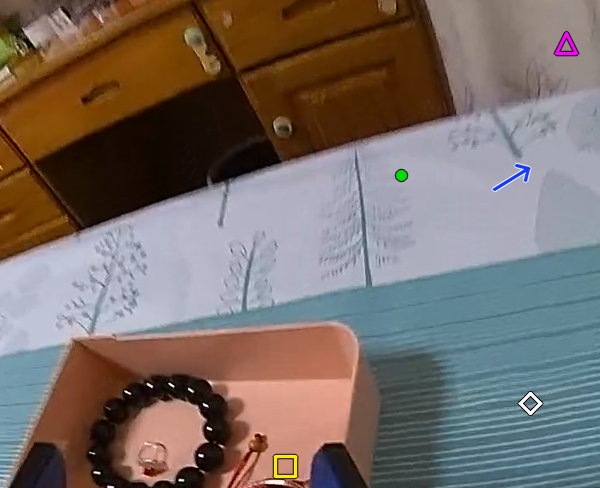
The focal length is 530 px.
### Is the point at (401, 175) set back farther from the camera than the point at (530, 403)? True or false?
True

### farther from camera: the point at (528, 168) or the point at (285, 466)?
point at (528, 168)

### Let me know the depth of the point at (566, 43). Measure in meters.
0.442

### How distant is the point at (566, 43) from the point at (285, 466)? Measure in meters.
0.455

